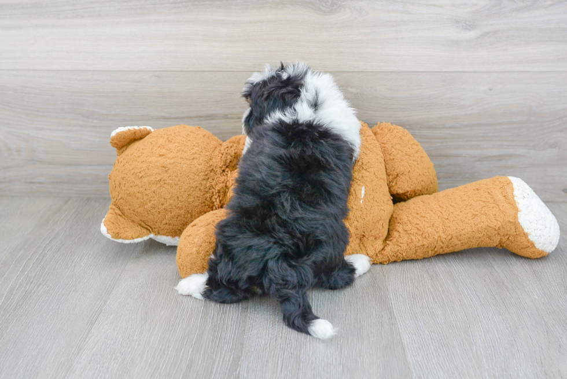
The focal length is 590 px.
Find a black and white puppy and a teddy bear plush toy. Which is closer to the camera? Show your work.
Black and white puppy: pixel (287, 199), depth ≈ 79.1 cm
Teddy bear plush toy: pixel (378, 199), depth ≈ 90.9 cm
Depths: 79.1 < 90.9
Closer to the camera: black and white puppy
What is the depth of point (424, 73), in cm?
104.0
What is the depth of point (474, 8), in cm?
100.0
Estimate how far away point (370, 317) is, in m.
0.803
